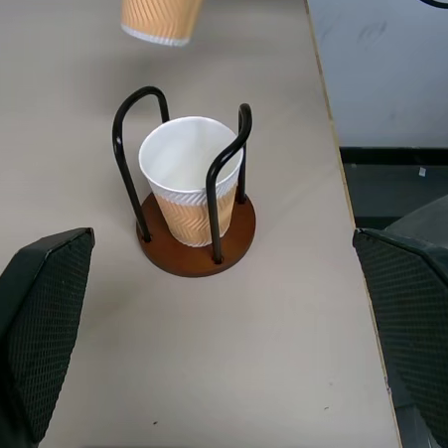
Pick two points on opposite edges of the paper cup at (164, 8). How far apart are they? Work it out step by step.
Physical size ≈ 5.7 cm
Edge pixels: (122, 8), (200, 8)
Size in the image = 200 - 122 = 78 px
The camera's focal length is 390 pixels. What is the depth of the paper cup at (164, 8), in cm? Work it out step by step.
Distance from the camera = focal length * physical size / size in the image = 390 * 5.7 / 78 = 28.5 cm
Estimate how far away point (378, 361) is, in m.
0.271
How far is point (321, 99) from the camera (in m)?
0.423
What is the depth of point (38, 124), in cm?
44.8
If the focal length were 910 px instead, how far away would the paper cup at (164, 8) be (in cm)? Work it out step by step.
Distance from the camera = focal length * physical size / size in the image = 910 * 5.7 / 78 = 66.5 cm
